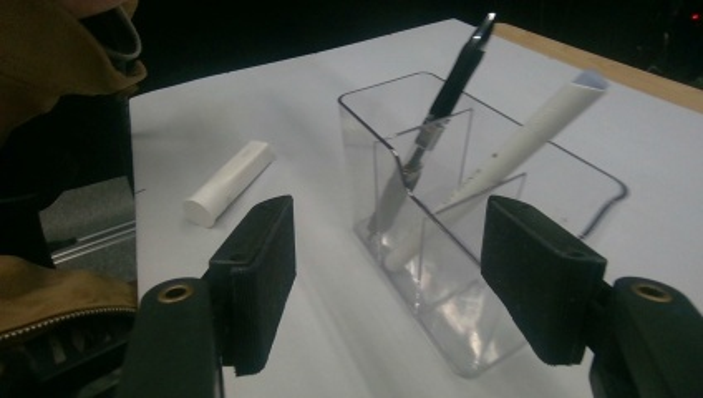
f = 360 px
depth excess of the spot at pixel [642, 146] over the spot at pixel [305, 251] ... 6.2 cm.
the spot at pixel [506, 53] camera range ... 48.1 cm.
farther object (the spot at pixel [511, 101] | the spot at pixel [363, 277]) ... The spot at pixel [511, 101].
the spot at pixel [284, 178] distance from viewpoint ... 31.2 cm.
